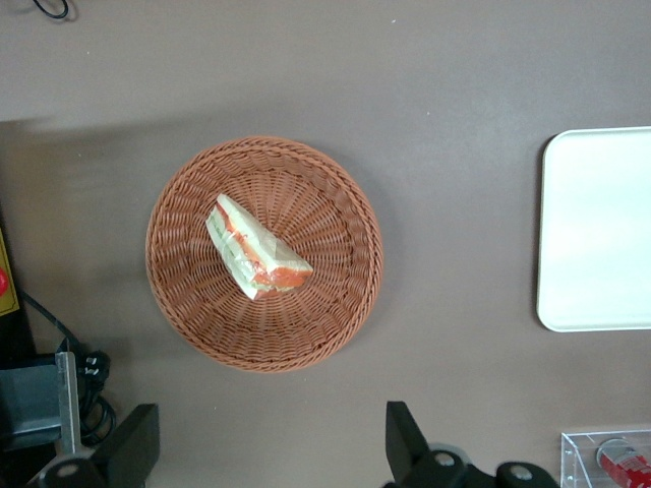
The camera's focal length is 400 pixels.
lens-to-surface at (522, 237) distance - 53.2cm
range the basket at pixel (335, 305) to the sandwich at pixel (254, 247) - 13.4cm
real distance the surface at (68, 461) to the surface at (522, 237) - 54.8cm
